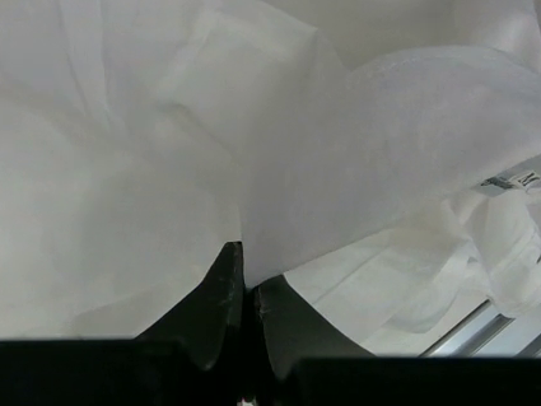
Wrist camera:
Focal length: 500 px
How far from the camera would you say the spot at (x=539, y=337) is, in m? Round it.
0.35 metres
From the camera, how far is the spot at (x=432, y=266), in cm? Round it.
20 centimetres
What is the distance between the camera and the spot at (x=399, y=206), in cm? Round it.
11 centimetres
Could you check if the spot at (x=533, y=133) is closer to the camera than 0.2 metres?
yep
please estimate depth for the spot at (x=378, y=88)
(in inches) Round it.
5 inches
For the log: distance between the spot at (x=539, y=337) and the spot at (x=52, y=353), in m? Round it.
0.39 metres
